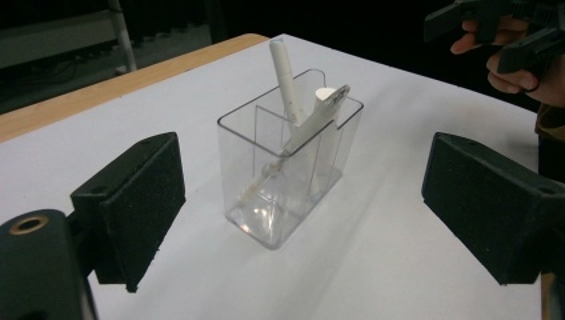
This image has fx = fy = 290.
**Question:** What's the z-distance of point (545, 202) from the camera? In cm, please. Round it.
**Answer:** 6 centimeters.

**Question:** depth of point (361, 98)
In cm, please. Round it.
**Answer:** About 46 centimeters from the camera.

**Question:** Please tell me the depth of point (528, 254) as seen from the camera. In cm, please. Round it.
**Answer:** I'd say 7 centimeters.

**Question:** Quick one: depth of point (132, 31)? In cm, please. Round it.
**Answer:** Somewhere near 228 centimeters.

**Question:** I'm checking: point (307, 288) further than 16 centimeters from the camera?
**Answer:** Yes.

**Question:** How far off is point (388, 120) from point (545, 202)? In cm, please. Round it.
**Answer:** My estimate is 37 centimeters.

